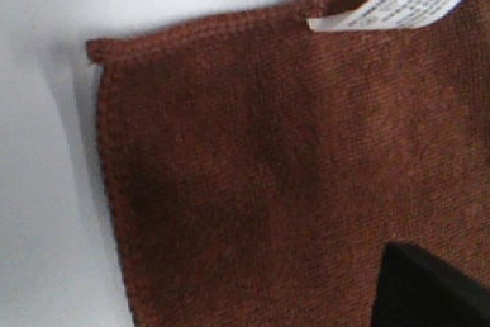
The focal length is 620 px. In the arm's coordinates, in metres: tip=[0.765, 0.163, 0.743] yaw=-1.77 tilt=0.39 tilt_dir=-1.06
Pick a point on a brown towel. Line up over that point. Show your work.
Brown towel: pixel (272, 148)
Spot straight below the gripper: (113, 246)
Offset right in the image ≈ 0.043 m
Offset up in the image ≈ 0.022 m
Image right, in the arm's axes = (cos(yaw), sin(yaw)) = (cos(-1.77), sin(-1.77)) = (-0.198, -0.980)
Image up, in the arm's axes = (-sin(yaw), cos(yaw)) = (0.980, -0.198)
Move = offset right × image right + offset up × image up = 0.043 × (-0.198, -0.980) + 0.022 × (0.980, -0.198) = (0.013, -0.046) m
Goal = tip + move = (0.765, 0.163) + (0.013, -0.046) = (0.778, 0.117) m
Length of the move = √(0.013² + (-0.046)²) = 0.048 m
Already lined up (within 0.02 m)? 0.048 ≥ 0.02, so no
